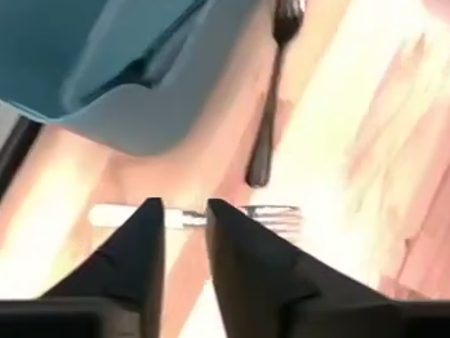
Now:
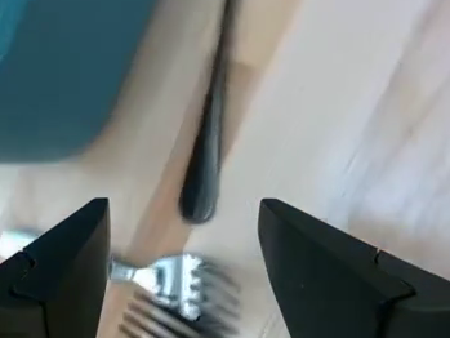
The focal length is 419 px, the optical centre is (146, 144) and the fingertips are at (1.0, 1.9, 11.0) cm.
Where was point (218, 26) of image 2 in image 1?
[269, 79]
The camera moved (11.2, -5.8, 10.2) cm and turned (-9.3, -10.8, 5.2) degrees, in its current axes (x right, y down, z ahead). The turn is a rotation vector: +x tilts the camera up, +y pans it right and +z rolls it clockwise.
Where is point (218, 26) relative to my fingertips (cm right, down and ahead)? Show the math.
Match in image 1: (269, 79)
Lens distortion: small
Corrected for the turn = (269, 79) rotated by (9.3, 10.8, -5.2) degrees = (358, -18)
Parallax in x = 358 - 218 = 140 px
Pixels from centre = 358 - 146 = 212 px
Depth = (focal length × move right - pixels from centre × move ahead) / parallax = (419 × 11.2 - 212 × 10.2) / 140 = (4692.8 - 2162.4) / 140 = 2530.4 / 140 = 18.1 cm
Right of the camera = (x - centre x) × depth / focal length = (218 - 146) × 18.1 / 419 = 3.1 cm
Down from the camera = (y - centre y) × depth / focal length = (26 - 144) × 18.1 / 419 = -5.1 cm
From the fingertips = (right, down, depth) - fingertips = (3.1, -5.1, 18.1) - (1.0, 1.9, 11.0) = (2.1, -7.0, 7.1) cm
Would closing now pinch that exact spot? no
